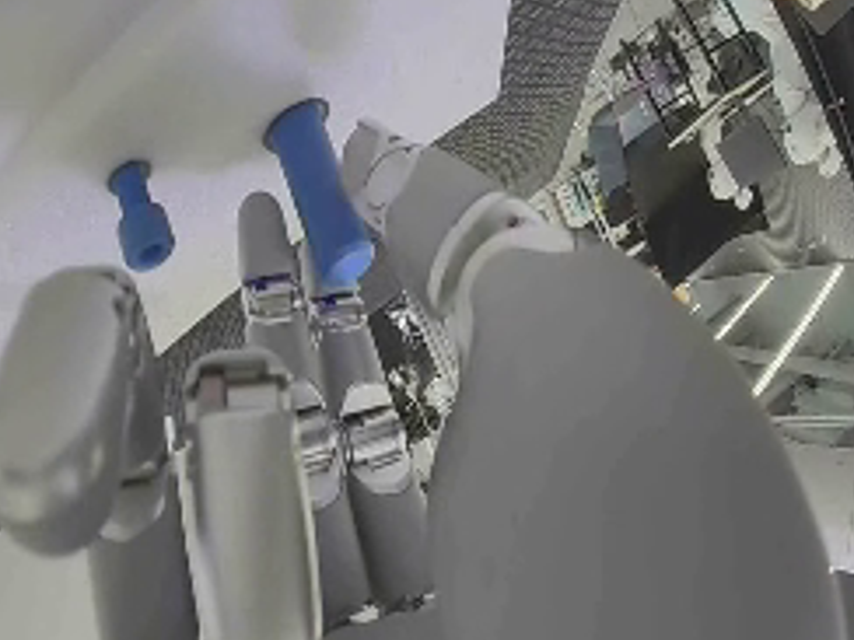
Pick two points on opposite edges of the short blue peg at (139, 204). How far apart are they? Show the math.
Actual size ≈ 2.3 cm
Endpoints: (132, 161), (151, 267)
Size in pixels = √((151 - 132)² + (267 - 161)²) = 108 px
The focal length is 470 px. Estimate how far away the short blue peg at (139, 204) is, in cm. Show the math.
Depth = focal length · actual size / size in pixels = 470 · 2.3 / 108 = 10.0 cm
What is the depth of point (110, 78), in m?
0.07
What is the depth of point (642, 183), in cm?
262.1
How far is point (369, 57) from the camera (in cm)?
13.8
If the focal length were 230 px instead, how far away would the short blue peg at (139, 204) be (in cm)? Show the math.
Depth = focal length · actual size / size in pixels = 230 · 2.3 / 108 = 4.9 cm
